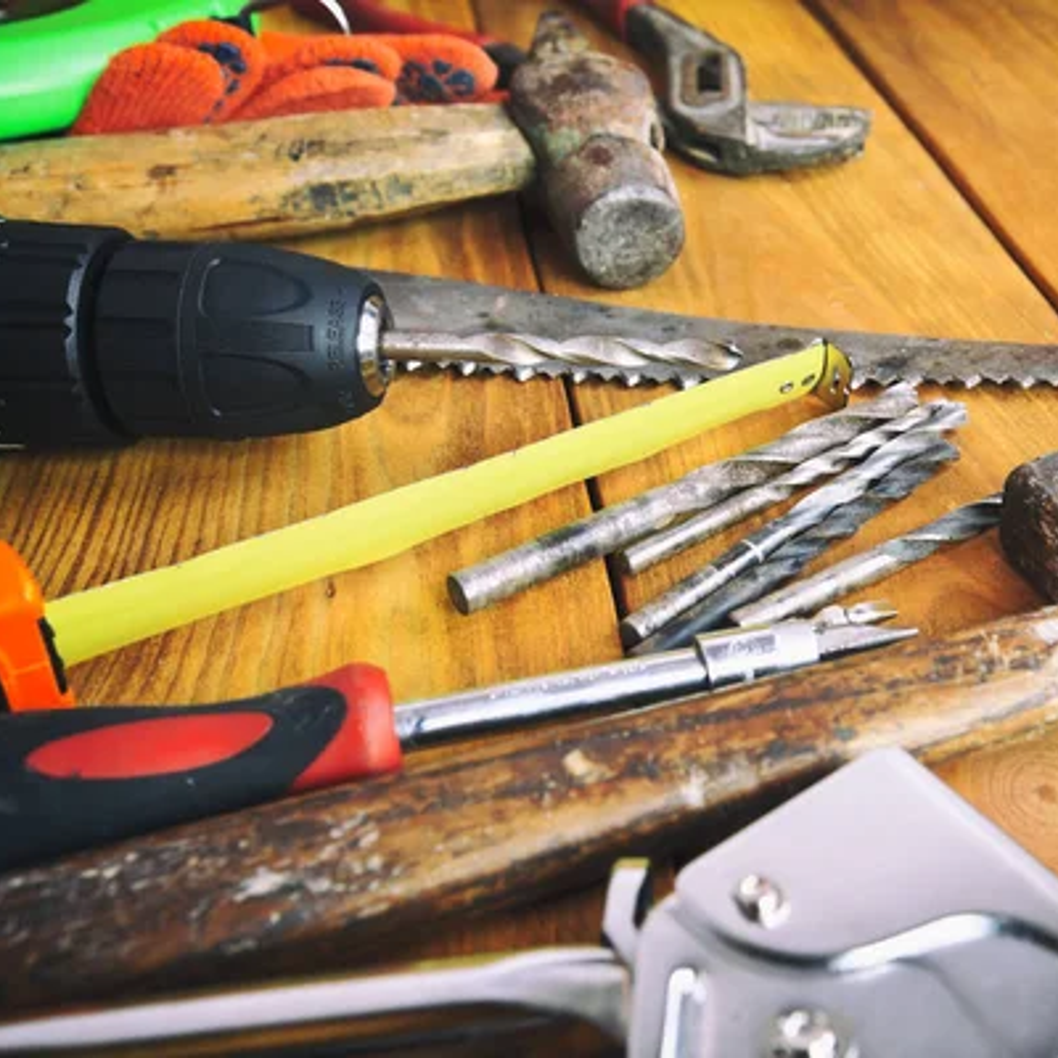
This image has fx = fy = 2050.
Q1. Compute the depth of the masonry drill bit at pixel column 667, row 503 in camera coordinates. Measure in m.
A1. About 0.443 metres.

